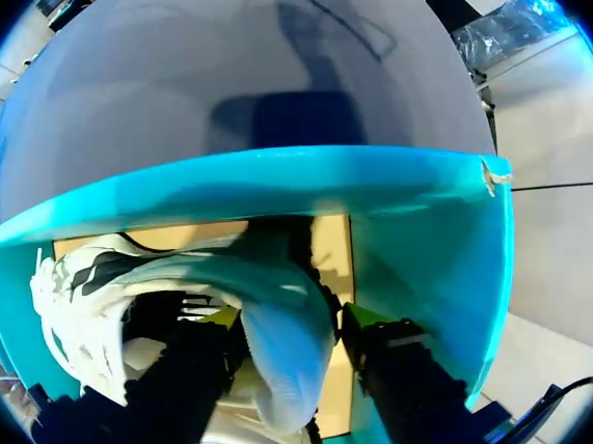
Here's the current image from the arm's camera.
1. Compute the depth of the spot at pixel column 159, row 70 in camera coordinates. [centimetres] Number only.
16.0
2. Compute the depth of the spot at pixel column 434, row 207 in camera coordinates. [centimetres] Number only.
6.8
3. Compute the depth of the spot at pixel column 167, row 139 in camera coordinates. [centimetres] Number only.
16.5
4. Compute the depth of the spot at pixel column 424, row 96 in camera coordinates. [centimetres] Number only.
18.4
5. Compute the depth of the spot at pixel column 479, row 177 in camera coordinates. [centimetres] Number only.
4.1
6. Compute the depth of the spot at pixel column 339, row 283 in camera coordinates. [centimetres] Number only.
17.3
